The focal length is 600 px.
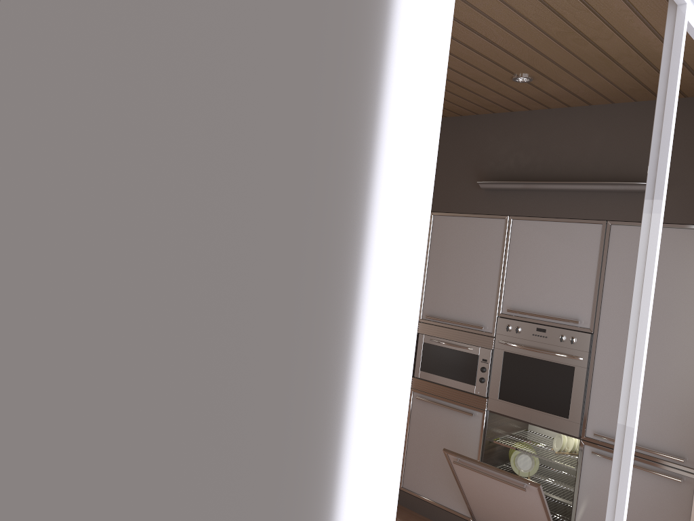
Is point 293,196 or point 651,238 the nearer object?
point 293,196

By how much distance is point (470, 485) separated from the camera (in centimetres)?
352

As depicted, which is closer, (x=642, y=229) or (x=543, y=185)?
(x=642, y=229)

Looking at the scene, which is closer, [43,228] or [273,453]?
[43,228]

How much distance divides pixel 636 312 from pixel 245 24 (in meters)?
1.43

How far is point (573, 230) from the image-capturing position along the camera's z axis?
3.47m

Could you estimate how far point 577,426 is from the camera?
11.1 ft

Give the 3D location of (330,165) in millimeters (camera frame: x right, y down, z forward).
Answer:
(-18, -105, 665)

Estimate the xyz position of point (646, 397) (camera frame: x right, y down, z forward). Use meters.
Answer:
(1.57, 0.72, 3.15)

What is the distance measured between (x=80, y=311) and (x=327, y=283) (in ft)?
0.90

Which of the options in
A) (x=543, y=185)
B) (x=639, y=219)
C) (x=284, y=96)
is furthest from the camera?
(x=543, y=185)

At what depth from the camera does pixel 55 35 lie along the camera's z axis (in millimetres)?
449

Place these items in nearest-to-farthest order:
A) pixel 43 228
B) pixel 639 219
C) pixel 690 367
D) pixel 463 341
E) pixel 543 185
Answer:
pixel 43 228 < pixel 690 367 < pixel 639 219 < pixel 543 185 < pixel 463 341

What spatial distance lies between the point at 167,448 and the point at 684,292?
3.13 m

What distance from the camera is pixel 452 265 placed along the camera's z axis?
4.02 m

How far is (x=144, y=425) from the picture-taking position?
53cm

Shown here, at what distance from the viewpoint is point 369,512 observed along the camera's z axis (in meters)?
0.78

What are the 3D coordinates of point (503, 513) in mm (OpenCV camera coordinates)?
(908, 1465, 3477)

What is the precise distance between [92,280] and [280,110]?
0.82ft

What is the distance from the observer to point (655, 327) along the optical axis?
3.14 meters

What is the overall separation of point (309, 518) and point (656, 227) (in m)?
1.32

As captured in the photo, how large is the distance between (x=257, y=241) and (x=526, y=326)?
128 inches

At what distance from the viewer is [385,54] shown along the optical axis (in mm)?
713
